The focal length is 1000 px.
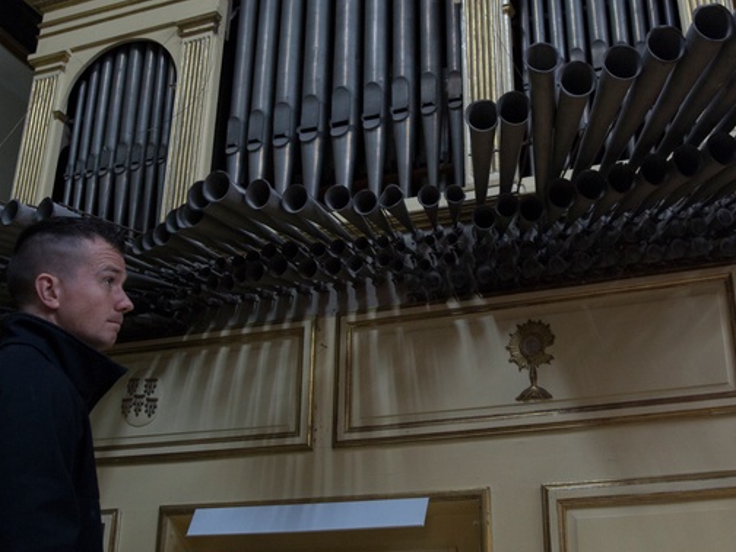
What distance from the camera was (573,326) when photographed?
3144 mm

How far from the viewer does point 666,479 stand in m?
2.86

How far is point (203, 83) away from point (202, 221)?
1287mm

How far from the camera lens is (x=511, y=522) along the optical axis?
9.80 feet

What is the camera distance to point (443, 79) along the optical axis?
3687mm

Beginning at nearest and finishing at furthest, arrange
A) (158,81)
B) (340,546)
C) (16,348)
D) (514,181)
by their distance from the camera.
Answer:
1. (16,348)
2. (514,181)
3. (340,546)
4. (158,81)

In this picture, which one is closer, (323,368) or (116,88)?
(323,368)

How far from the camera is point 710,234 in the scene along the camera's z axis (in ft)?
9.52

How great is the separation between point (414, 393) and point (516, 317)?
1.36 ft

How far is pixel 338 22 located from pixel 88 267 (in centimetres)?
205

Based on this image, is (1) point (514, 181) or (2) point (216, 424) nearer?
(1) point (514, 181)

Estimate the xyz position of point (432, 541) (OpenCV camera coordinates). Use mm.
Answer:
(213, 856, 3271)

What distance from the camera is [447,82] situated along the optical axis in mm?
3646

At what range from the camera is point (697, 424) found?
2.90m

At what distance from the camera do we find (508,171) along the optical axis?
2658 mm

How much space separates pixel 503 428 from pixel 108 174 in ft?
6.68

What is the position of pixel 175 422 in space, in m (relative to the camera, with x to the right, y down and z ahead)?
(-0.68, 0.52, 3.63)

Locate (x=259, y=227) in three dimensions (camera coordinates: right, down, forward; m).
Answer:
(-0.33, -0.15, 3.09)

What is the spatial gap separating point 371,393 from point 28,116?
2233 millimetres

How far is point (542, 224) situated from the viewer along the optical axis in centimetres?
291

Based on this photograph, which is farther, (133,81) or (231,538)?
(133,81)

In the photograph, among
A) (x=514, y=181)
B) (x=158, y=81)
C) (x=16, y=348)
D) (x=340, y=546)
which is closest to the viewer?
(x=16, y=348)

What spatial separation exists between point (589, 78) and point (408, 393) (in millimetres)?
1360
